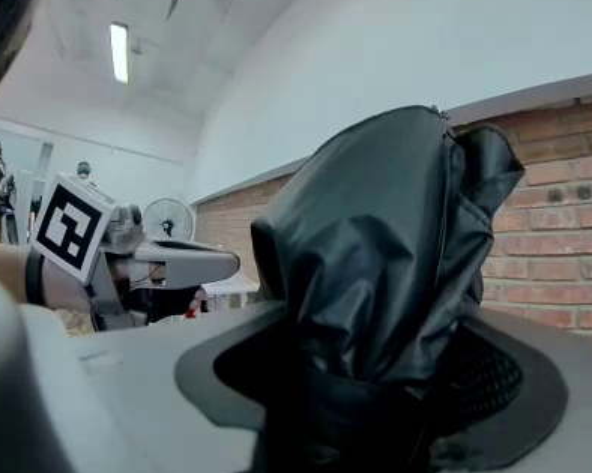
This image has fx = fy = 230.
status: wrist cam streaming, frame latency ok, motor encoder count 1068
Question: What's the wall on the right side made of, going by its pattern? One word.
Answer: Brick

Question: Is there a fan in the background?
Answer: Yes, there's one at the back.

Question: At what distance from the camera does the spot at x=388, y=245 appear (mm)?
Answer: About 74 millimetres

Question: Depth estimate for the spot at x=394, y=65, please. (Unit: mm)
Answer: About 504 millimetres

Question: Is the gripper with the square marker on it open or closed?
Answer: I can't tell for sure from this angle whether it's open or closed.

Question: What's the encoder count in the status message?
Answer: The motor encoder count is 1068.

